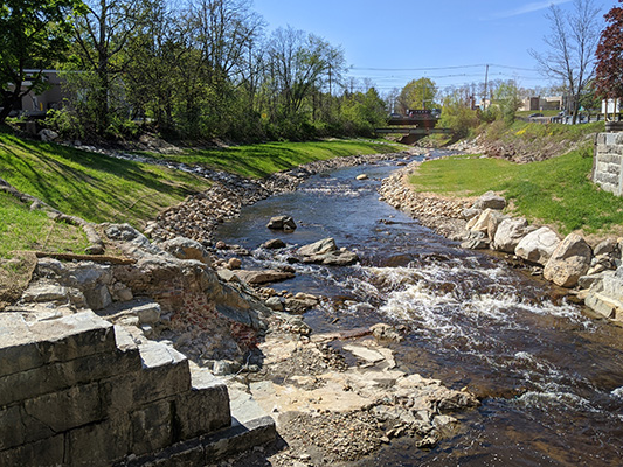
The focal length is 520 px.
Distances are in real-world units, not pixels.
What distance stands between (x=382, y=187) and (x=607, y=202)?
15556 millimetres

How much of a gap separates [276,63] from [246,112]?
18.4 metres

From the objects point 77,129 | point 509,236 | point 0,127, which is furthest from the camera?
point 77,129

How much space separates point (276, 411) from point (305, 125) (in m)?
54.7

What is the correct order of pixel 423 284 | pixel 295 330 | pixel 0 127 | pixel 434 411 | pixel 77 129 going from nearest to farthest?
pixel 434 411 < pixel 295 330 < pixel 423 284 < pixel 0 127 < pixel 77 129

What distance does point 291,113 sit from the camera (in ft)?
190

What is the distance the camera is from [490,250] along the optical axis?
16.7 metres

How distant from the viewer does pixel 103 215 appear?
645 inches

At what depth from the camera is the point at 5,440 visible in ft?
16.4

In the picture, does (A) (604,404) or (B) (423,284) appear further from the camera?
(B) (423,284)

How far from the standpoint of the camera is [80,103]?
85.3 feet

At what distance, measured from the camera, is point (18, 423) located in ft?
16.5

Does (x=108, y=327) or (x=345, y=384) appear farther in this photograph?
(x=345, y=384)

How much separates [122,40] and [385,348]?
88.7 feet

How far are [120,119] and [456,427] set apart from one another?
27299 mm

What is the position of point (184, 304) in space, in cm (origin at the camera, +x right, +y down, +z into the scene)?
(-222, 124, 919)

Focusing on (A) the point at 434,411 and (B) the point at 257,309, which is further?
(B) the point at 257,309

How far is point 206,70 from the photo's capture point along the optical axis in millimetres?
37929

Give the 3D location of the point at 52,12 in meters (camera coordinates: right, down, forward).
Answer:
(-9.73, -8.31, 19.87)

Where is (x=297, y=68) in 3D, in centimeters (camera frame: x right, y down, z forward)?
(-167, -1986, 6281)

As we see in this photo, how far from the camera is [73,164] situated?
64.8 ft

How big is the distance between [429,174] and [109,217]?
65.9 feet

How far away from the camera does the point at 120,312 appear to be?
26.4 ft
